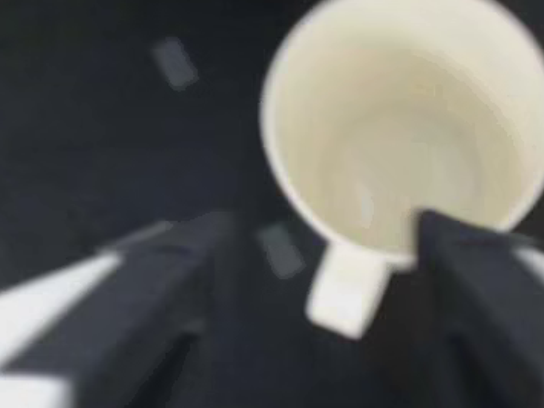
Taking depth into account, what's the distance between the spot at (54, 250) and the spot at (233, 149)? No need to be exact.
7 cm.
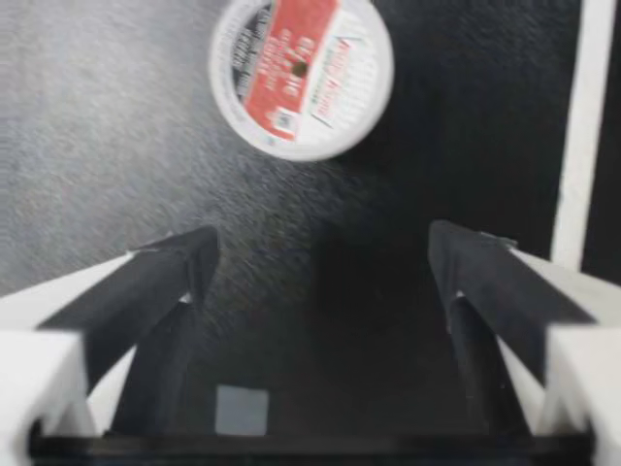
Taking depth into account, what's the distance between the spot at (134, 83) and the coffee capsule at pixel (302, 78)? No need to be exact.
7 cm.
